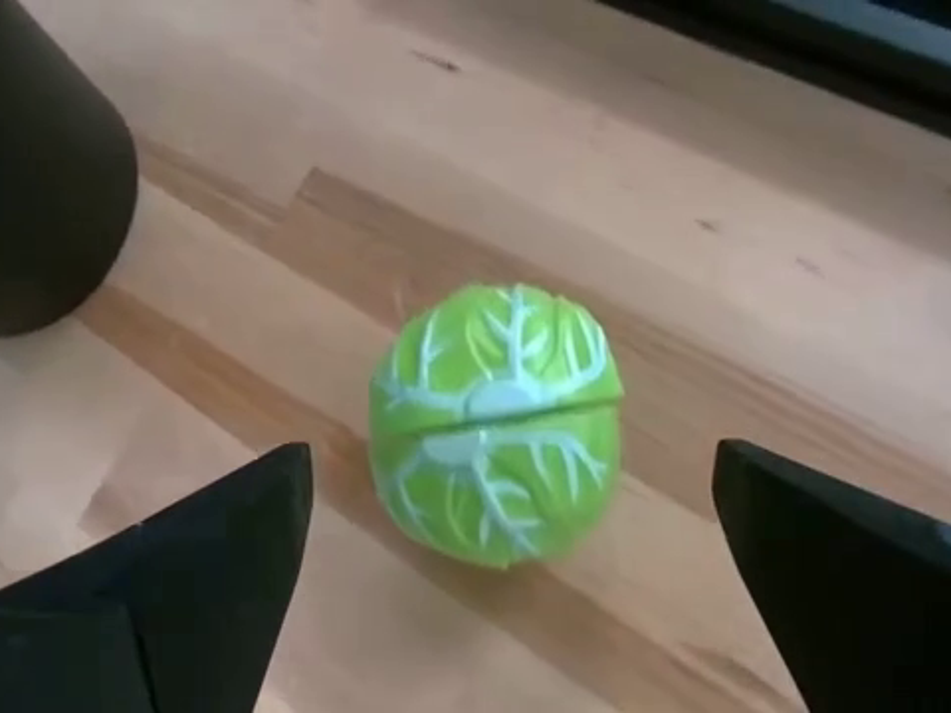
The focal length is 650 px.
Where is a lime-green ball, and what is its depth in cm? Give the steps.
Pixel: (494, 389)
Endpoints: (496, 288), (496, 565)
Apparent span = 565 - 288 = 277 px
Real span ≈ 5.0 cm
Distance = focal length × real span / apparent span = 650 × 5.0 / 277 = 11.7 cm
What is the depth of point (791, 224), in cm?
14.3
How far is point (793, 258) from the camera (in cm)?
14.2
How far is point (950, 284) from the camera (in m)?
0.134
